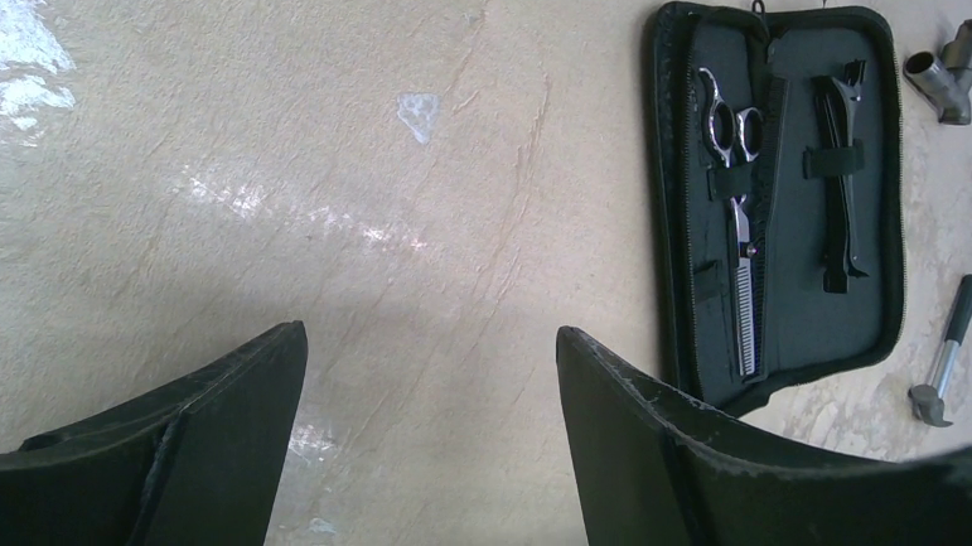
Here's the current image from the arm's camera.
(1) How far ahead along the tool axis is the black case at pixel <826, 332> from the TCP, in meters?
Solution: That'd be 0.097 m.
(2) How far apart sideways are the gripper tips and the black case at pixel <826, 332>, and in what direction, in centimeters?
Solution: Around 23.1 cm right.
